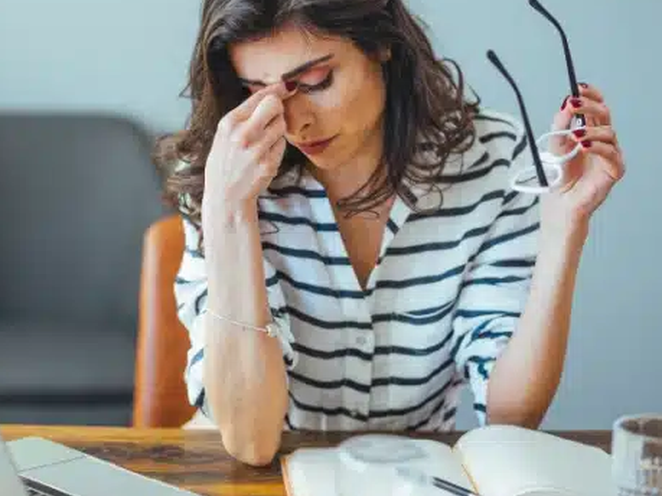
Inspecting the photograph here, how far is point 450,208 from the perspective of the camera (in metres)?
1.72

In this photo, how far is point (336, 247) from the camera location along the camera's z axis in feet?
5.56

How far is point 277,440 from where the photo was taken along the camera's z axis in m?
1.44

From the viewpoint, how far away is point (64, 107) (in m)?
3.23

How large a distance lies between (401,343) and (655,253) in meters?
1.66

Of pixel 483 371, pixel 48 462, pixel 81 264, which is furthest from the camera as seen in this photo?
pixel 81 264

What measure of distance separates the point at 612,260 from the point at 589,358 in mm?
217

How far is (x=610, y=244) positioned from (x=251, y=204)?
183cm

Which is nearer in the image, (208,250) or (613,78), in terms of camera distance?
(208,250)

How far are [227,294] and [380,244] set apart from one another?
26 centimetres

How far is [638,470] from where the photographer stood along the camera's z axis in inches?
44.8

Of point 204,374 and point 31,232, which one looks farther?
point 31,232

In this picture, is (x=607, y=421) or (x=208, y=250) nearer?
(x=208, y=250)

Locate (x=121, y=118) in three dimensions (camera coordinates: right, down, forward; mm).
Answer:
(-455, -281, 3203)

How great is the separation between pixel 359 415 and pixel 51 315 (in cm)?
156

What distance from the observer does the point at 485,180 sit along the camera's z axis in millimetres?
1735

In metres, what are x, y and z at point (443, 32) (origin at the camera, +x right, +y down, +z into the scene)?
(0.24, -0.46, 3.15)

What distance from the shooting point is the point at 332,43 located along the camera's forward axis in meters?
1.59

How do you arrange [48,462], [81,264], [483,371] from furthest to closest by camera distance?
[81,264] → [483,371] → [48,462]

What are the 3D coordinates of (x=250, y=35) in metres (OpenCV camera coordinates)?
(-0.09, -0.23, 1.57)

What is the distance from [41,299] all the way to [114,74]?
52cm

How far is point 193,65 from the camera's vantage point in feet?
5.38

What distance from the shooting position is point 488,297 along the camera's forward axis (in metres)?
1.70
